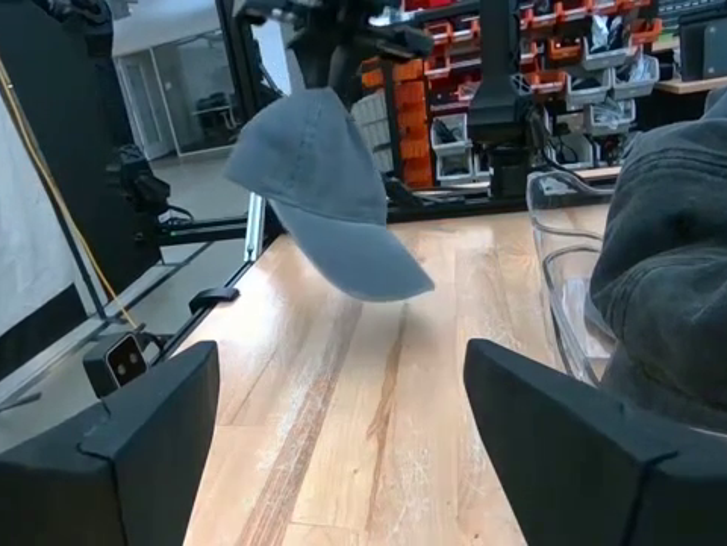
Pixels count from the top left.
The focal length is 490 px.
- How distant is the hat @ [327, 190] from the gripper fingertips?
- approx. 13.1 inches
